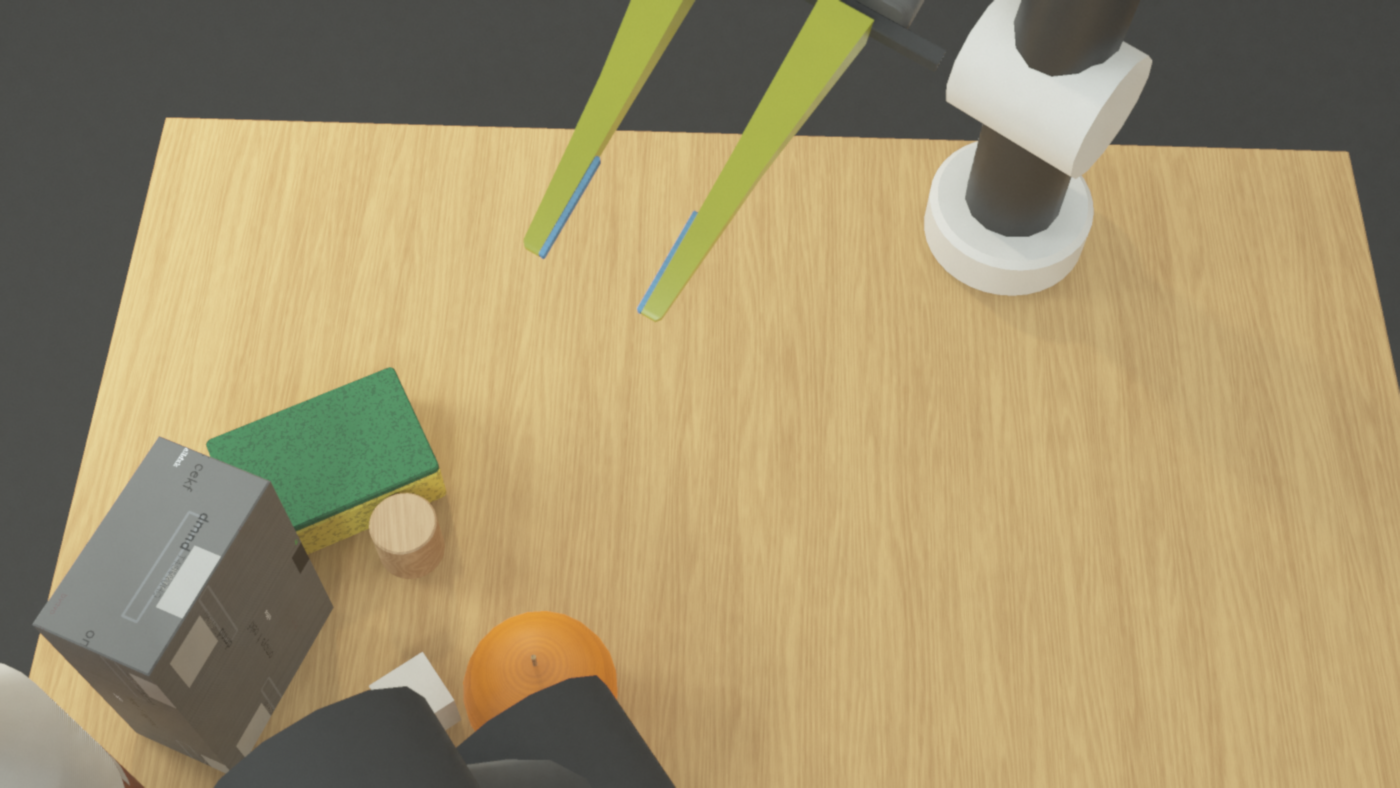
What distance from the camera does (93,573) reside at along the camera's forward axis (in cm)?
71.1

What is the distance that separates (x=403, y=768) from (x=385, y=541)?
34.7 centimetres

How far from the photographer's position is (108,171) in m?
1.838

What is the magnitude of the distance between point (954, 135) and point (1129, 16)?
1.071m

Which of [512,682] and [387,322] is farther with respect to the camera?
[387,322]

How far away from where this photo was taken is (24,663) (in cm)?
154.9

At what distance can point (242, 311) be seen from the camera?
960 mm

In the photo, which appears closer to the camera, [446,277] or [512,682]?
[512,682]

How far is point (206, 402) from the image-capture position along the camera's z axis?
0.930 m

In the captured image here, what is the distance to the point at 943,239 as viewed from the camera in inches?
37.69

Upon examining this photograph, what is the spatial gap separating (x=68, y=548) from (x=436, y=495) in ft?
0.665

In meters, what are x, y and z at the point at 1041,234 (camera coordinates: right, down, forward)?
(0.202, -0.094, 0.951)

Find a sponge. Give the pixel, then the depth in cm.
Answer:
(337, 456), 87.2 cm

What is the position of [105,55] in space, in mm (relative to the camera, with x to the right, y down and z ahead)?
(-711, -405, 1923)

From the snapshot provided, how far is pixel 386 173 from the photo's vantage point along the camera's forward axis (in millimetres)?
1012

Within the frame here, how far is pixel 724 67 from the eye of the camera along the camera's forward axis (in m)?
1.922

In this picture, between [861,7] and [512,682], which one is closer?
[861,7]

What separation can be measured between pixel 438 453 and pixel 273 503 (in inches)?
6.95
